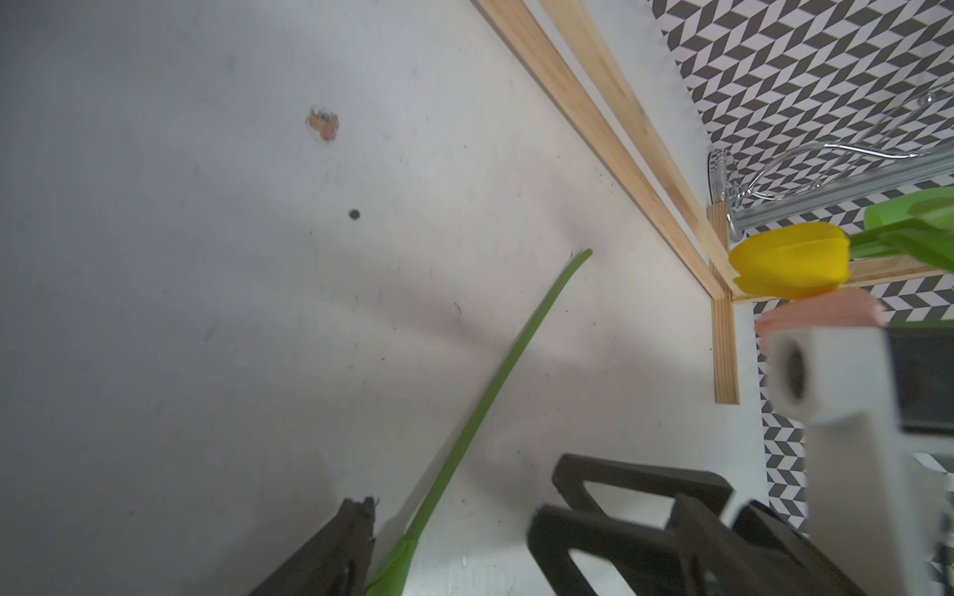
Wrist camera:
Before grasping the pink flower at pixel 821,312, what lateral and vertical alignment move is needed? Correction is 12.0 centimetres to the right and 3.4 centimetres up.
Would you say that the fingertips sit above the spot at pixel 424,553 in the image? Yes.
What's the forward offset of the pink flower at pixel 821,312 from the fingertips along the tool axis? Around 5.2 centimetres to go.
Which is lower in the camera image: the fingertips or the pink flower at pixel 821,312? In the camera image, the fingertips appear lower than the pink flower at pixel 821,312.
